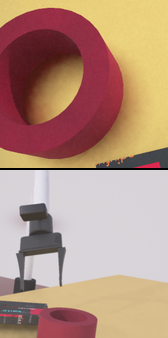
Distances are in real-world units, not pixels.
As the crow flies, pixel (36,96) to pixel (14,82) is 0.024 m.
As the crow flies, pixel (150,81) to pixel (104,99) is 0.058 m.
As the crow flies, pixel (54,143) to pixel (158,95) is 0.093 m.
